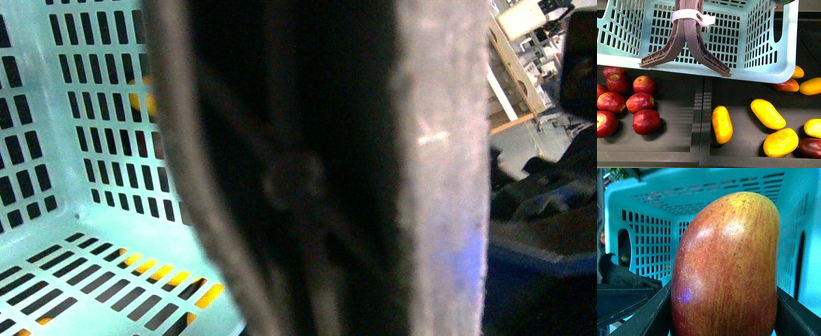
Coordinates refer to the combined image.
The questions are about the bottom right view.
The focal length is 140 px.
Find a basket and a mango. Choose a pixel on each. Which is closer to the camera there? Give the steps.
Basket: pixel (642, 207), depth: about 34.0 cm
Mango: pixel (726, 266), depth: about 6.1 cm
Comparison: 6.1 < 34.0
Closer: mango
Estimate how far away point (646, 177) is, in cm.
23.2
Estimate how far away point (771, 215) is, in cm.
6.9
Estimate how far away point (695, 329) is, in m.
0.064
